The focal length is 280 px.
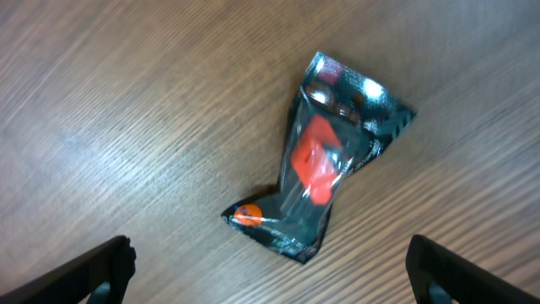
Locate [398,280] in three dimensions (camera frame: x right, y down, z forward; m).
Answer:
(0.109, 0.109, 0.230)

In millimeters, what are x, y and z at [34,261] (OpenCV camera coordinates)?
(-207, 95, 237)

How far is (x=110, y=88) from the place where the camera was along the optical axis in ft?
0.670

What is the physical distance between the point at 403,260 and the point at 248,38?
0.706 feet

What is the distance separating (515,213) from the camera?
0.215 metres

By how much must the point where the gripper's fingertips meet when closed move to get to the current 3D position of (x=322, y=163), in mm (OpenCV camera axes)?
(37, -26, 93)

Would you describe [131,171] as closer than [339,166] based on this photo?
No

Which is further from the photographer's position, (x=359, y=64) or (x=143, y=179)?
(x=143, y=179)

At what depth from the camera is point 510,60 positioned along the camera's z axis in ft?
0.628

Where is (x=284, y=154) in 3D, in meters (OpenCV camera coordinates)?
(0.010, 0.002, 0.199)

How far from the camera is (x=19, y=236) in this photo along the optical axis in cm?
23.2

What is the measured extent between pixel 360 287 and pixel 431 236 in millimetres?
72

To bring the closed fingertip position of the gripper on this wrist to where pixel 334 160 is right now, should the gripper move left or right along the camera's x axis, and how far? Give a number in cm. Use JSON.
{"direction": "right", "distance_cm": 4.5}

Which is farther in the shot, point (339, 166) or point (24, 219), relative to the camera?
point (24, 219)

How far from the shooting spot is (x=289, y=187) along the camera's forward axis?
19.7 centimetres

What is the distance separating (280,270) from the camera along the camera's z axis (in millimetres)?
231

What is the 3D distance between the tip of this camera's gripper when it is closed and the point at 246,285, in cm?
16.3

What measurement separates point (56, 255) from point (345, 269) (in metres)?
0.250

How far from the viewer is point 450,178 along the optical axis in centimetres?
21.0

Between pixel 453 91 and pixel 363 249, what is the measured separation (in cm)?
13.9

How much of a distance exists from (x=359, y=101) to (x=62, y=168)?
0.776ft

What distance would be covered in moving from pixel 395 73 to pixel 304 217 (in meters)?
0.122

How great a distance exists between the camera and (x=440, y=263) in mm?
76

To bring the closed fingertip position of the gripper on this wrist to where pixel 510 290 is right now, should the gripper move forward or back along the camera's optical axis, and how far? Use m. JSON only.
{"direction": "back", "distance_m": 0.036}

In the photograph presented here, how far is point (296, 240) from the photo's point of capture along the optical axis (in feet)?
0.646
